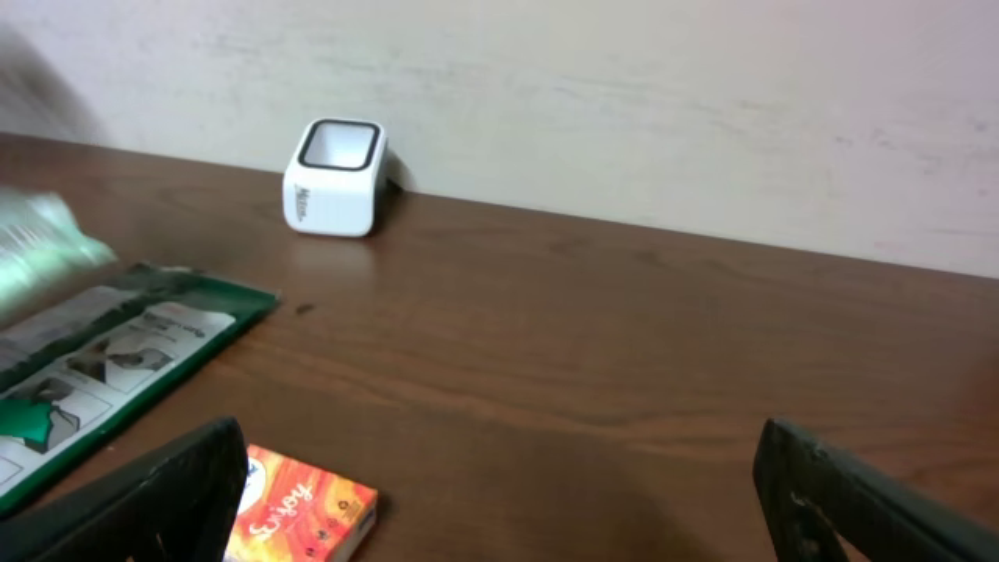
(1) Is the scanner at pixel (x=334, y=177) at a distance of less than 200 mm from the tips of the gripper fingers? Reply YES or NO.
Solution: NO
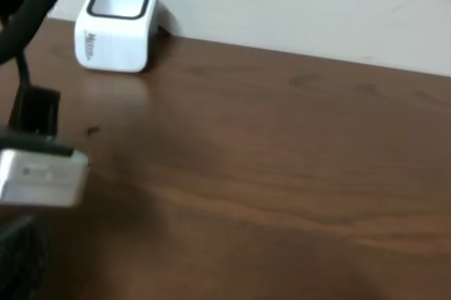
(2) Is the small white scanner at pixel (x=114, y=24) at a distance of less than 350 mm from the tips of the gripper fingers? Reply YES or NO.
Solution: NO
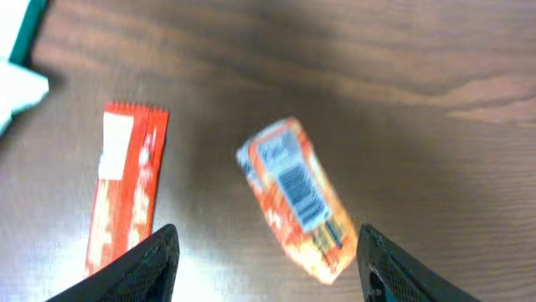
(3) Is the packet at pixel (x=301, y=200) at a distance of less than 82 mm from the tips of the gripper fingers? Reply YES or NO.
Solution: YES
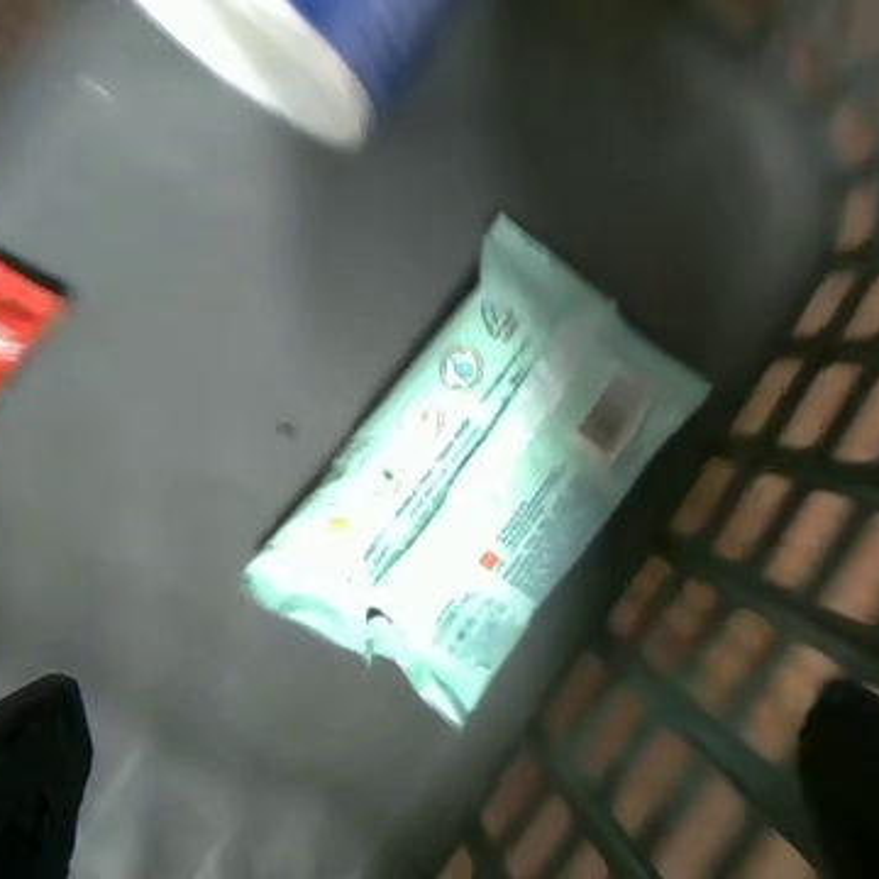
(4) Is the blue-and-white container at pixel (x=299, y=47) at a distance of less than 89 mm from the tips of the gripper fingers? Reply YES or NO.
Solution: NO
